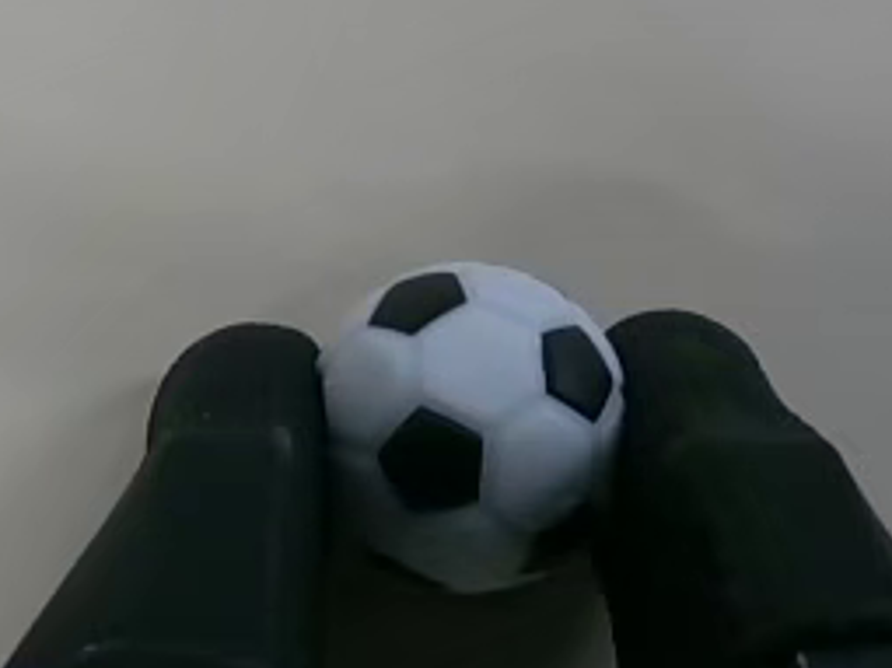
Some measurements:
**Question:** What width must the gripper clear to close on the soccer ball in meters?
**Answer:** 0.018 m

